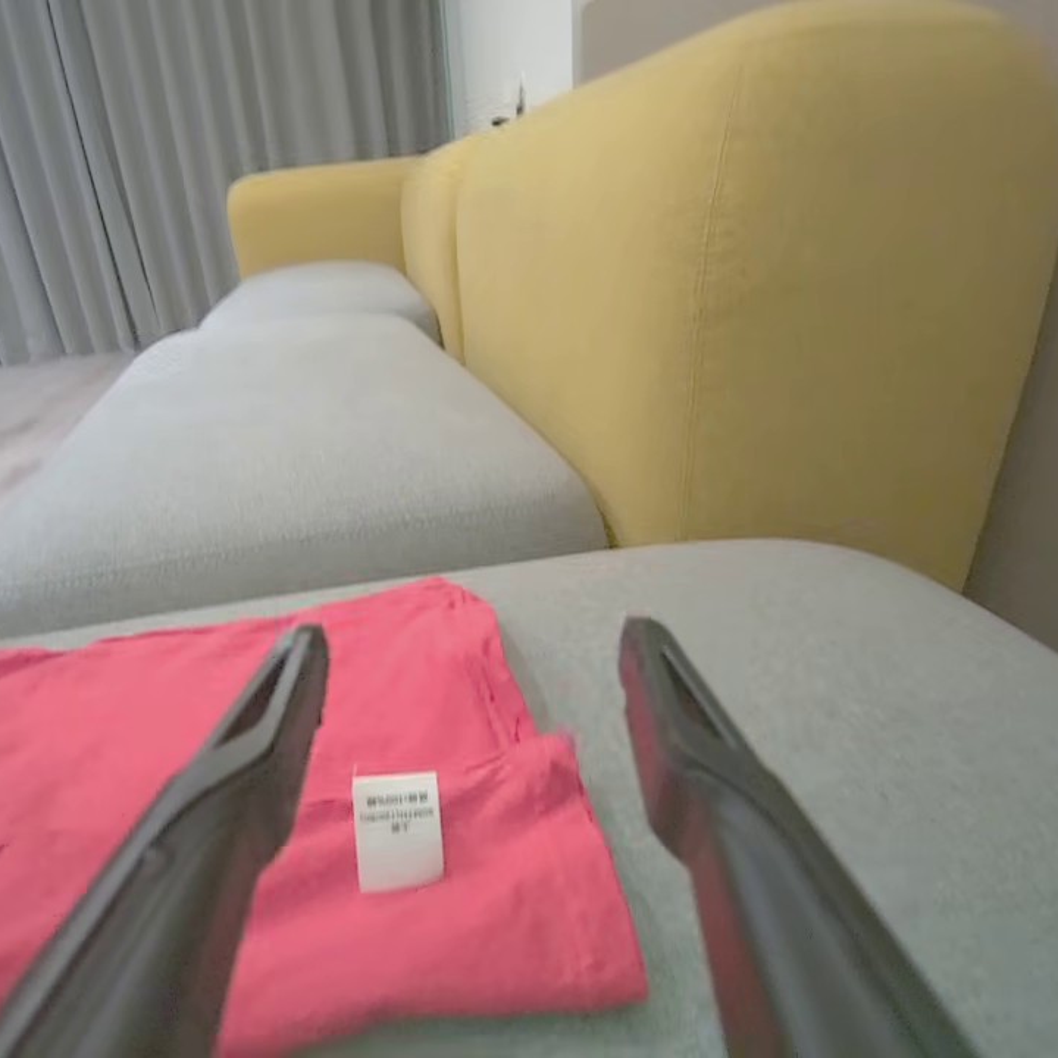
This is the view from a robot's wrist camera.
<question>Width across the label, please.</question>
<answer>about 0.026 m</answer>
